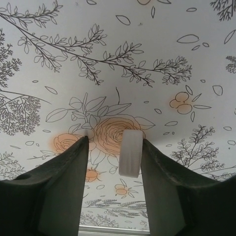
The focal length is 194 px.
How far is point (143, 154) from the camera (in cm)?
13.1
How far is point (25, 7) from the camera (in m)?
0.099
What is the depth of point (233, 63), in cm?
10.9
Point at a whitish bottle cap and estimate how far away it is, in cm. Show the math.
Location: (131, 152)
Opposite edges: (128, 176), (133, 130)
Span in pixels = √((133 − 128)² + (176 − 130)²) = 46 px
True span ≈ 3.3 cm
Distance = focal length × true span ÷ span in pixels = 194 × 3.3 ÷ 46 = 13.9 cm
